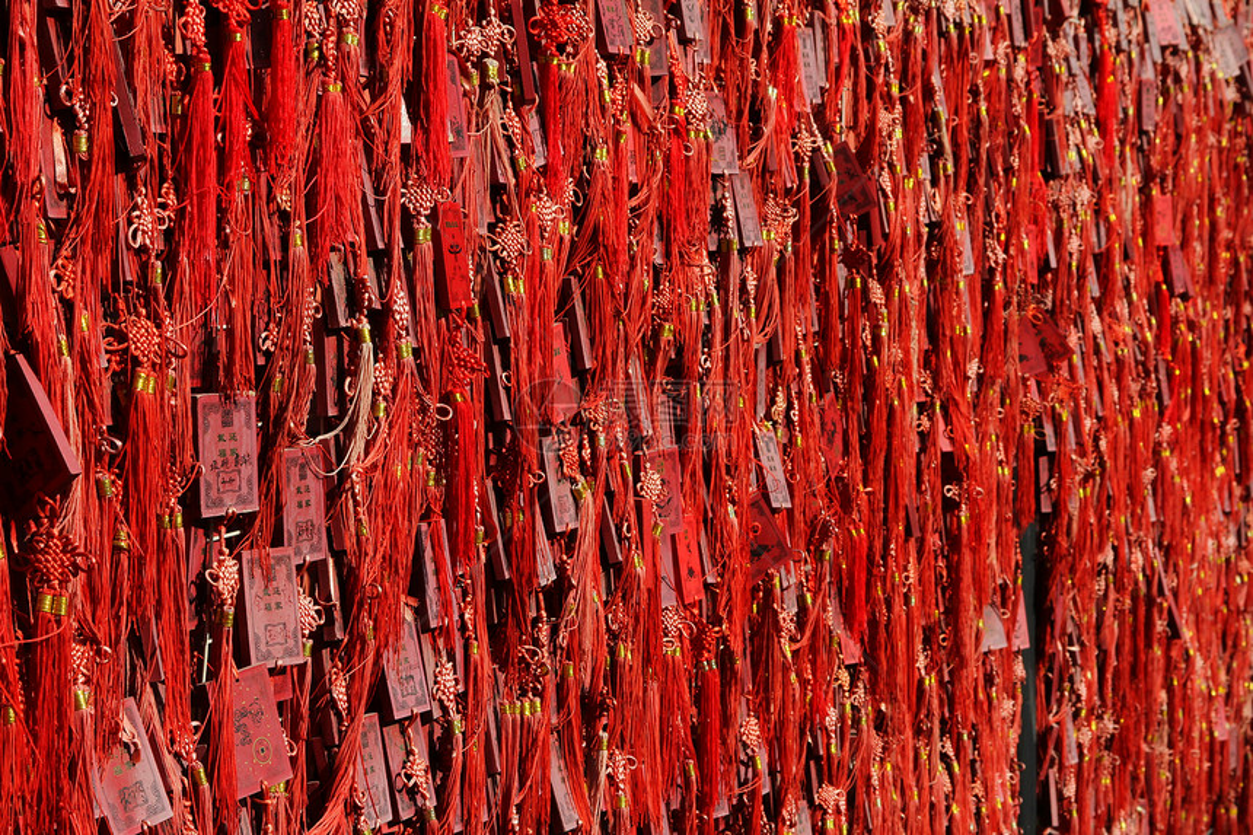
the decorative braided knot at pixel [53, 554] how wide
About 3.3 cm.

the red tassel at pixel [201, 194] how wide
About 2.0 cm.

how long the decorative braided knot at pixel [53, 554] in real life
5.2 cm, roughly.

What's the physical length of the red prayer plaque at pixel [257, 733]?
I'd put the red prayer plaque at pixel [257, 733] at 8.2 cm.

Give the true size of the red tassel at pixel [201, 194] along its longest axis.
Roughly 19.7 cm.

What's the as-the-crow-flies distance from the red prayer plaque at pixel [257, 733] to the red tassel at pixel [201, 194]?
The distance is about 35.5 cm.

